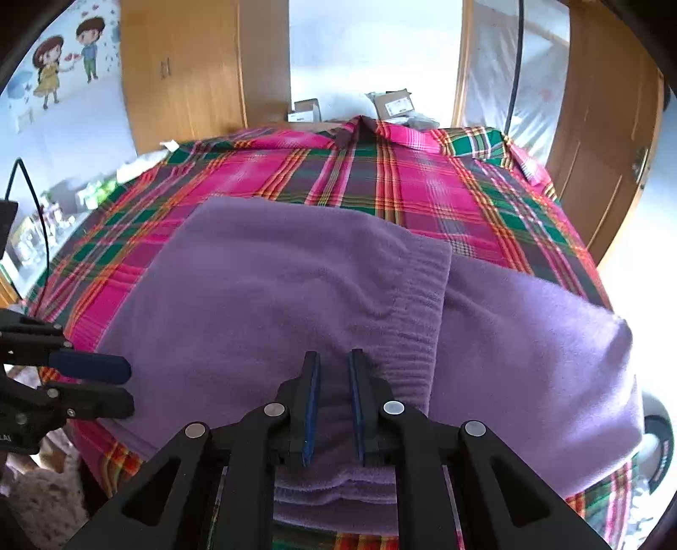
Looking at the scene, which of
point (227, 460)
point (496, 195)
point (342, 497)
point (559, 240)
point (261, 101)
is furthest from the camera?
point (261, 101)

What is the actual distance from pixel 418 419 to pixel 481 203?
309 millimetres

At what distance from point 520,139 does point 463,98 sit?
643mm

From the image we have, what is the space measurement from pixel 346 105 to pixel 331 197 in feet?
4.534

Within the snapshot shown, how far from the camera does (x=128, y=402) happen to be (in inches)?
3.95

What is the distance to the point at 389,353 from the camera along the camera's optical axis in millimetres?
118

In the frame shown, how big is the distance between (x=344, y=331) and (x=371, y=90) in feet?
5.081

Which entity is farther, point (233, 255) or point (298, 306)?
point (233, 255)

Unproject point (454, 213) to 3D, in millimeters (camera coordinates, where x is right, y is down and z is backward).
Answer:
(131, -86, -263)

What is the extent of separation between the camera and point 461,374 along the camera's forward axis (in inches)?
4.89

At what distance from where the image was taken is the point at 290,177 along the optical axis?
321mm

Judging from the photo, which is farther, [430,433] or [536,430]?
[536,430]

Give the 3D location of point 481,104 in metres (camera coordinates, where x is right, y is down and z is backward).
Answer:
(0.958, -1.236, -1.197)

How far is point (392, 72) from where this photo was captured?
103.6 centimetres

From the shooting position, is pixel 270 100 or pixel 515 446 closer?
pixel 515 446

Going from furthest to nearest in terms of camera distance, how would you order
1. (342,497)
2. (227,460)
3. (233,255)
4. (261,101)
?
(261,101) > (233,255) > (342,497) > (227,460)

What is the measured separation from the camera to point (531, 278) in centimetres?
16.2

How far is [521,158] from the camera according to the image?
1.162 feet

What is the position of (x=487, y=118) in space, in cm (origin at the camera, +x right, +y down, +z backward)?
(101.5, -116.4, -125.9)

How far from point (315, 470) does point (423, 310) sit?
3.66 inches

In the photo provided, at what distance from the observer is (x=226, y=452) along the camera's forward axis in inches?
2.39

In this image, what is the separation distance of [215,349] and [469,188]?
360mm

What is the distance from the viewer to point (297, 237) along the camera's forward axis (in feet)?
0.591
